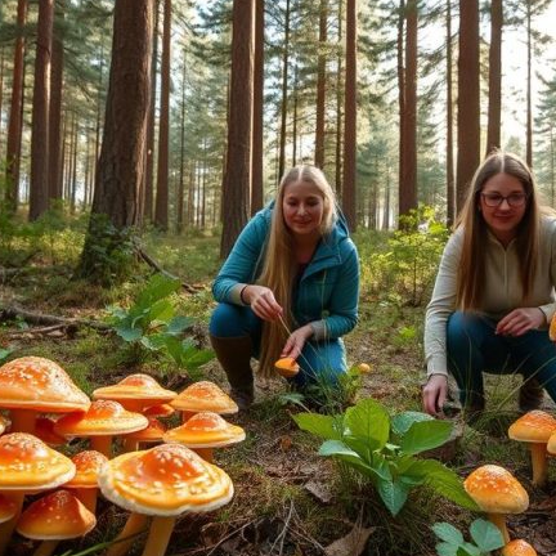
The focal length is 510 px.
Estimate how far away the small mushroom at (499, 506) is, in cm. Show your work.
Edges: (464, 479), (511, 539)
Actual size ≈ 26.3 cm
Size in pixels = √((511 - 464)² + (539 - 479)²) = 76 px
Depth = focal length × actual size / size in pixels = 510 × 26.3 / 76 = 176.5 cm
